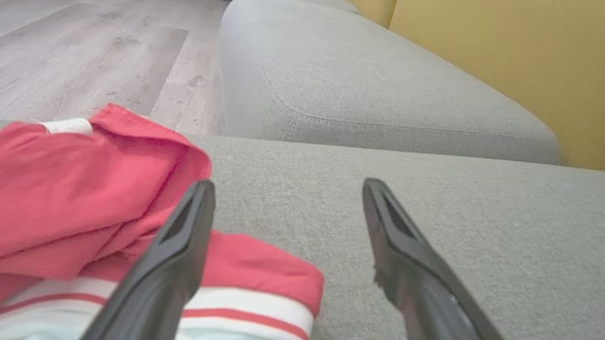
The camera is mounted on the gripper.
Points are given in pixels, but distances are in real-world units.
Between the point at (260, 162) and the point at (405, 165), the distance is 14.0 cm.
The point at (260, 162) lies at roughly 30.6 cm from the camera.
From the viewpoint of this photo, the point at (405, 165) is 35.4 cm away.
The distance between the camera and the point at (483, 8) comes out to 98.9 cm.
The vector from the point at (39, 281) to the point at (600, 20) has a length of 90.5 cm.
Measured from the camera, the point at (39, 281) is 13.9 cm away.
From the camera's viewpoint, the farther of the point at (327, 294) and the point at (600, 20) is the point at (600, 20).
